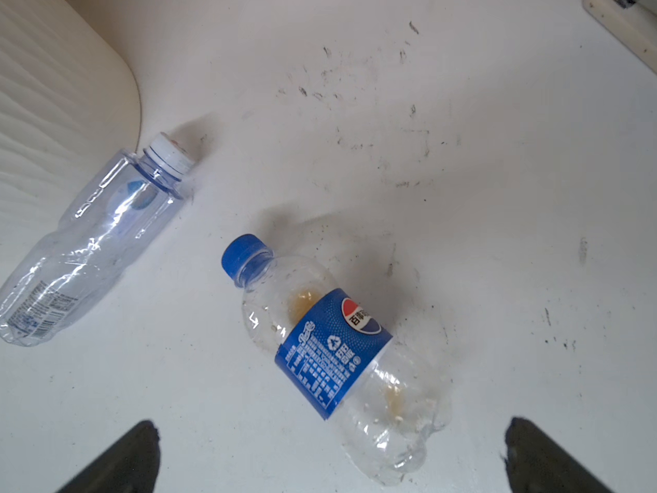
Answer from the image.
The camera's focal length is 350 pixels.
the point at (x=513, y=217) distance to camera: 231 millimetres.
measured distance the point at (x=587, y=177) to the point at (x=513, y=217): 52 millimetres.
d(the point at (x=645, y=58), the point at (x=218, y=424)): 368 millimetres.
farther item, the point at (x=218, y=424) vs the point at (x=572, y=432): The point at (x=218, y=424).
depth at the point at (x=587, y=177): 225 millimetres.
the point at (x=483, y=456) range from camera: 209 millimetres.
